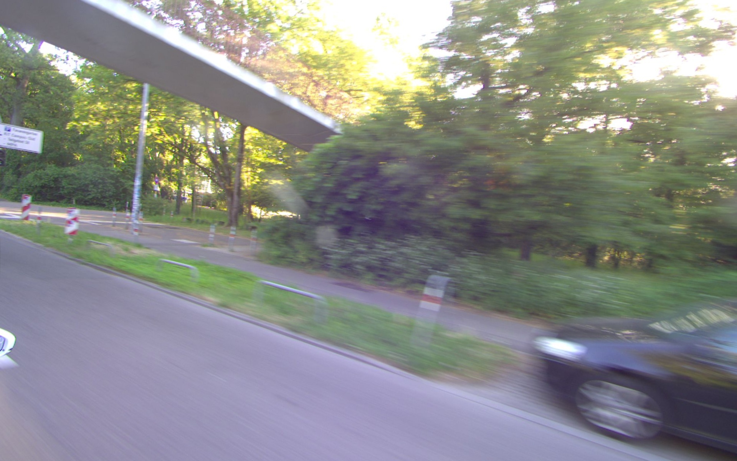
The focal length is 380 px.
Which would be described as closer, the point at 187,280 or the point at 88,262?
the point at 187,280

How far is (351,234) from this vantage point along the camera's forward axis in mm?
11305

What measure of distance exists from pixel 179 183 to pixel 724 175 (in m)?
42.7

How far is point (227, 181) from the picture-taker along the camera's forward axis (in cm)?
2607

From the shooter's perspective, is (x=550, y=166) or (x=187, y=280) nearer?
(x=550, y=166)

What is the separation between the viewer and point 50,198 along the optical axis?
33.7 m

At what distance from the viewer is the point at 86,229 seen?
55.6 ft

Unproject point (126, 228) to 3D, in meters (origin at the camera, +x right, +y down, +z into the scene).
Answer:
(-12.52, -0.62, 19.42)

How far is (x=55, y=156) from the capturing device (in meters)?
35.4

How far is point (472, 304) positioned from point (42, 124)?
4789 cm

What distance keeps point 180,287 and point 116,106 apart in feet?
61.9

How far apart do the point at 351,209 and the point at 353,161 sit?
1.23 meters

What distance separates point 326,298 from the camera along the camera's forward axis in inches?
310

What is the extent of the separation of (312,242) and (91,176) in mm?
30594

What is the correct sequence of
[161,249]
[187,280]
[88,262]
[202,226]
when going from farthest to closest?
[202,226]
[161,249]
[88,262]
[187,280]

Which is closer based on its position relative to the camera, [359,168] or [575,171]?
[575,171]

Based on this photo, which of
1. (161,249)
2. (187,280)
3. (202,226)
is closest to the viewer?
(187,280)

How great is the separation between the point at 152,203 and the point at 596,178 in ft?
106

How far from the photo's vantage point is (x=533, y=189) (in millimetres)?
7592

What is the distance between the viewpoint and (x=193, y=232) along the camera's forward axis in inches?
853

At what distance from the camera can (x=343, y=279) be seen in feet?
35.7

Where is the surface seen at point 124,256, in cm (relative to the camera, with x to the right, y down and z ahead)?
(-684, 41, 1054)

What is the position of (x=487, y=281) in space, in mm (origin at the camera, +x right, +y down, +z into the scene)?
(2742, 907, 8826)
